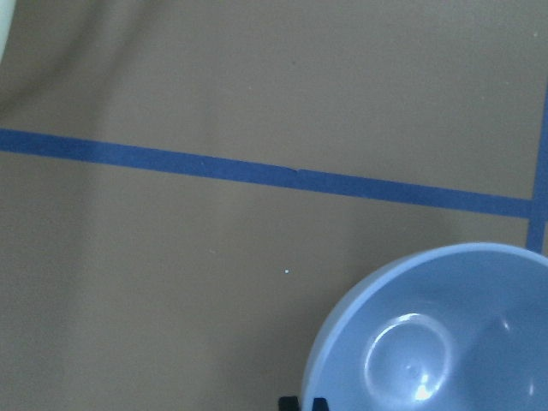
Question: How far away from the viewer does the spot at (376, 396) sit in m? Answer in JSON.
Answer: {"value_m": 0.198}

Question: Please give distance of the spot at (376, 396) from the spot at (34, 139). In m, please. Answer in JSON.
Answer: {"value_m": 0.205}

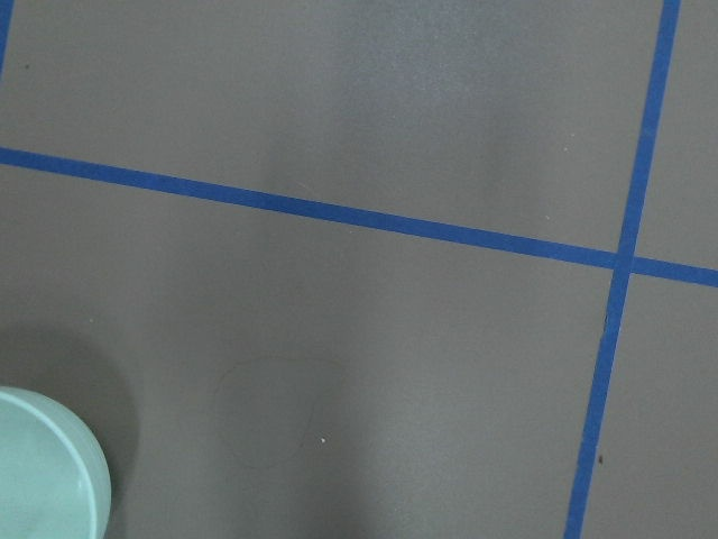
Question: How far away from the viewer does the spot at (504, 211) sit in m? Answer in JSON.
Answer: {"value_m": 0.313}

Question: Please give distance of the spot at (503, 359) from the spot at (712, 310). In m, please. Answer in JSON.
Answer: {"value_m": 0.129}

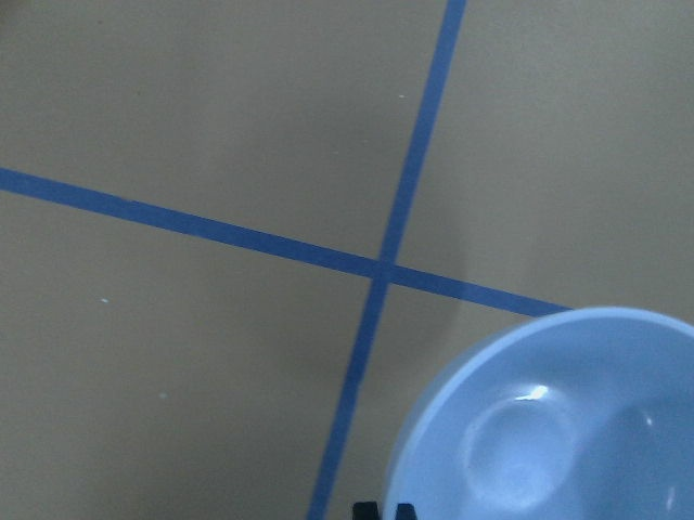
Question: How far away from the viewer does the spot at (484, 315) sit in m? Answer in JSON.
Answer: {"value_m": 0.278}

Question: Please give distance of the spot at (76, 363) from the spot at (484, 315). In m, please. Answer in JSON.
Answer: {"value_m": 0.211}

